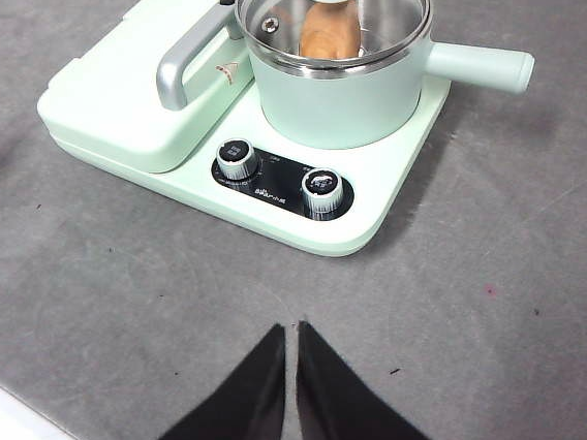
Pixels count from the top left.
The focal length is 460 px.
> When you look at this picture and think about how far things are from the camera, which would you say is nearer, the spot at (448,132) or the orange-brown potato located at (325,34)?
A. the orange-brown potato located at (325,34) B. the spot at (448,132)
A
> the lid located at (384,6) further from lens than the spot at (210,405)
A. Yes B. No
A
> Which has more distance from the camera: the spot at (534,260) or the spot at (172,9)?
A. the spot at (172,9) B. the spot at (534,260)
A
> What's the depth of the pot located at (338,99) in this frame?
A. 37.3 centimetres B. 17.6 centimetres C. 78.9 centimetres
A
> How far apart, point to point, are the orange-brown potato located at (325,34) and the pot located at (338,99)?
A. 2.7 centimetres B. 5.6 centimetres
B
> How far are the lid located at (384,6) and the spot at (534,260) from each other?
A. 43.9 centimetres B. 14.4 centimetres C. 25.2 centimetres D. 8.3 centimetres
C
> What distance is the spot at (522,70) from the camera at?
A. 35.9 centimetres B. 9.6 centimetres C. 18.6 centimetres
A
